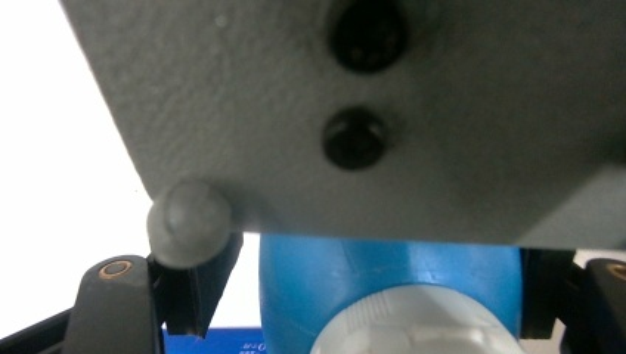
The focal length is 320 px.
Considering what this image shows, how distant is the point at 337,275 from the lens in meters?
0.07

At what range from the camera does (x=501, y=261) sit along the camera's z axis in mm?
70

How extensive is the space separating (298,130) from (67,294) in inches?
15.11

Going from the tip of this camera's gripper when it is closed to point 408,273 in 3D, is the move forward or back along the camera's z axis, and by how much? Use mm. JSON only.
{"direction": "back", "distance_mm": 50}

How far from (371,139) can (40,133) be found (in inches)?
13.92

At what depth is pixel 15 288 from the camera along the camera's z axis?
315 millimetres

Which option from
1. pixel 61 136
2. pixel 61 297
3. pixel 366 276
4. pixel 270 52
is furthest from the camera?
pixel 61 297

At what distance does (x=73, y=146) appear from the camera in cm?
29.2

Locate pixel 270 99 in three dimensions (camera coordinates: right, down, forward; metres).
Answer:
(-0.006, -0.011, 0.045)

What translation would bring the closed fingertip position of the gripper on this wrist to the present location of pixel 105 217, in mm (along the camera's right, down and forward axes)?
(-208, 31, 190)

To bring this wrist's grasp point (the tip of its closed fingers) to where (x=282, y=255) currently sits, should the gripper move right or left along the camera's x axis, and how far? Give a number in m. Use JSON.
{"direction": "left", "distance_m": 0.017}

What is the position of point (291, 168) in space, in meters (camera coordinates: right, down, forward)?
(-0.004, -0.001, 0.052)

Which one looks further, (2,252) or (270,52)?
(2,252)

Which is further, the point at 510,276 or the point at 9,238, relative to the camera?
the point at 9,238

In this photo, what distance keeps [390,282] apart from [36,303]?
40.2 centimetres

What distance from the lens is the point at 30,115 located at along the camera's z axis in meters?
0.29

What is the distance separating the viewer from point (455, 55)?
40mm

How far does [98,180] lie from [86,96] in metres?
0.08

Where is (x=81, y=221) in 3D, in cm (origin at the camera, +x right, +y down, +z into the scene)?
(-22.1, 4.2, 30.4)

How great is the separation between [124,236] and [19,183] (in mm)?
106

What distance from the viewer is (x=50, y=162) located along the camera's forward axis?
294 mm

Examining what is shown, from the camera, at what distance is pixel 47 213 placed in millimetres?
302

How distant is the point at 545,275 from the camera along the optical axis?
0.231 ft

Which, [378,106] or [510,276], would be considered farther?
[510,276]

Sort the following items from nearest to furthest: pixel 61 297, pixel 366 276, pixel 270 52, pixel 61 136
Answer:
1. pixel 270 52
2. pixel 366 276
3. pixel 61 136
4. pixel 61 297

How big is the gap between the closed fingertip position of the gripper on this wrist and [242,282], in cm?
24.0
